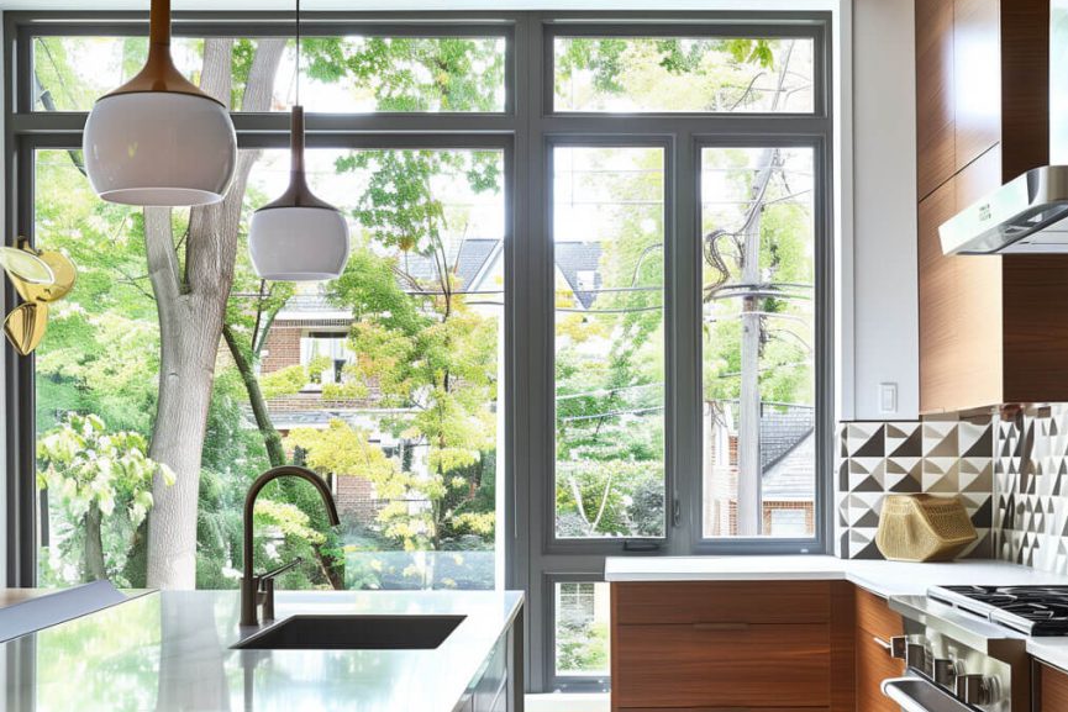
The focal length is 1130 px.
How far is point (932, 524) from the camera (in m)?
3.81
